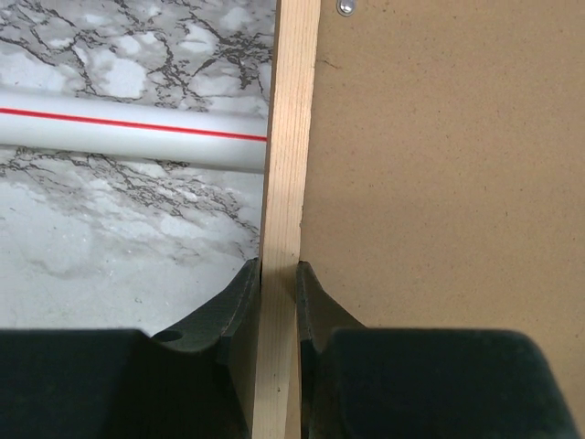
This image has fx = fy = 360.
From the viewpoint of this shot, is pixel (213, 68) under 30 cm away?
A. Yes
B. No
A
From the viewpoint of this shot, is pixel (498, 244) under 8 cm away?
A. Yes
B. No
B
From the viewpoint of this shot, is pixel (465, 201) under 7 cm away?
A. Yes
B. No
B
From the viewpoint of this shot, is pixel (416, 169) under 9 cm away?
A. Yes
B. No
B
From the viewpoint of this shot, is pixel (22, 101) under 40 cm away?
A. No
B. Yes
B
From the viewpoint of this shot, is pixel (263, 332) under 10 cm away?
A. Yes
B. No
B
